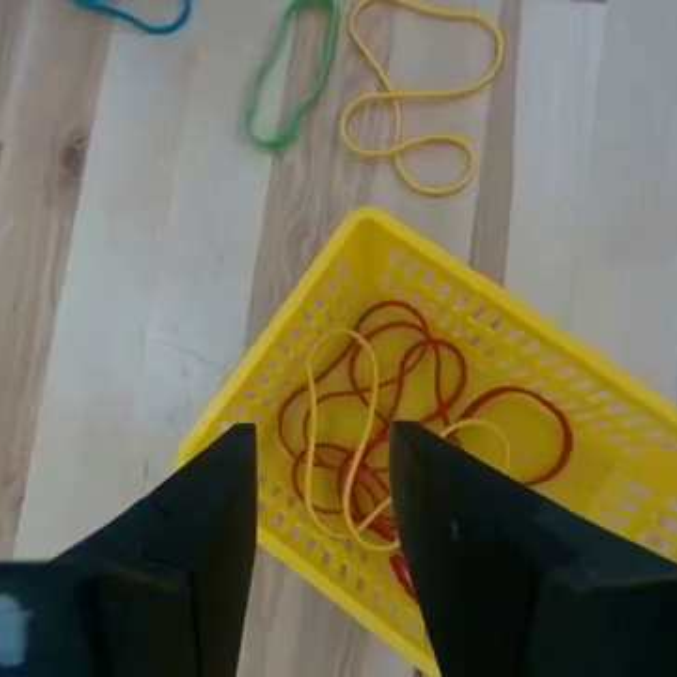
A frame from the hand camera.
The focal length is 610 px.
The lateral move that lines the hand up with the yellow bin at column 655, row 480 is 12.8 cm to the right.
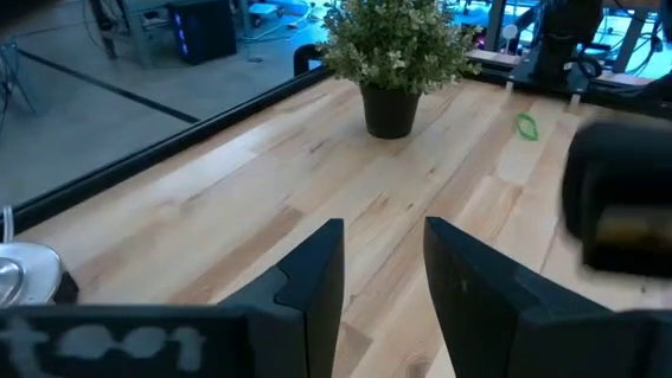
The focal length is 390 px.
The lateral move that lines the hand up with the potted plant is 3.6 cm to the right.
